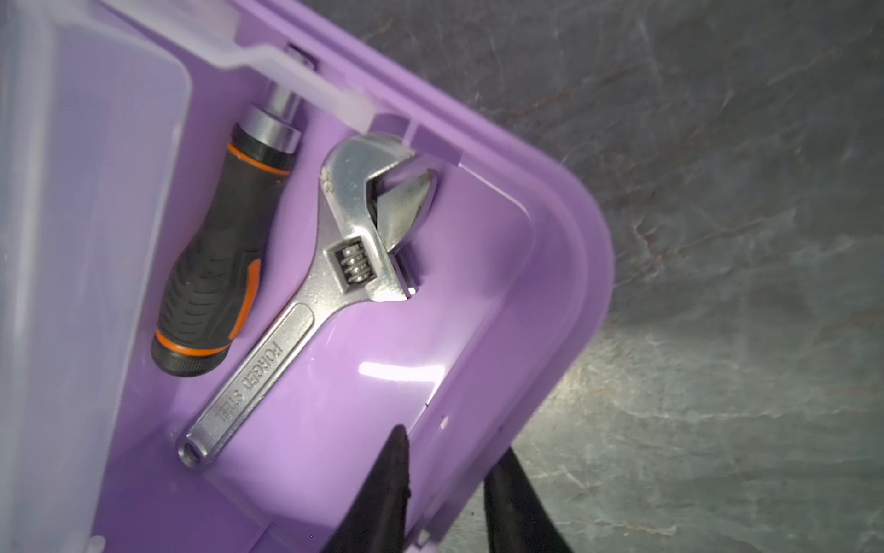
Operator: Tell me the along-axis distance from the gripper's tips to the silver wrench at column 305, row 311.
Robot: approx. 5.7 centimeters
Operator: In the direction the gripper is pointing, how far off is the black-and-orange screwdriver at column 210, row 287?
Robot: approx. 4.5 centimeters
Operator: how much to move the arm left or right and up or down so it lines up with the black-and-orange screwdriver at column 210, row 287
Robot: 9.4 centimeters left, 2.6 centimeters up
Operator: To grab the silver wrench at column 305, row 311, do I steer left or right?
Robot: left
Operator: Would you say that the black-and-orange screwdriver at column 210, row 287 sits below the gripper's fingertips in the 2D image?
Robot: no
